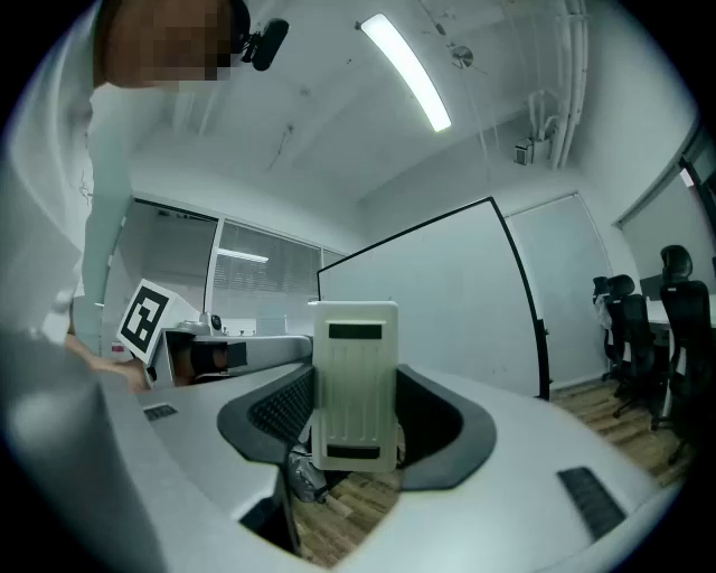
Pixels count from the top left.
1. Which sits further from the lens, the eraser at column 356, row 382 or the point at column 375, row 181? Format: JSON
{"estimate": "point at column 375, row 181"}
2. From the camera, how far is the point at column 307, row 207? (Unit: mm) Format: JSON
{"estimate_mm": 2175}
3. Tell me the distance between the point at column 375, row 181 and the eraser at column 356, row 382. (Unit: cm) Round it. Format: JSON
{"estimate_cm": 321}
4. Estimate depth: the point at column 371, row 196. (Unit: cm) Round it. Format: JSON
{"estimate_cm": 298}
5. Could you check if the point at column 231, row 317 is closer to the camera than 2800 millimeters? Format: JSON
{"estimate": true}
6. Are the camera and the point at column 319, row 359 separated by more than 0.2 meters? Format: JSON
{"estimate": false}
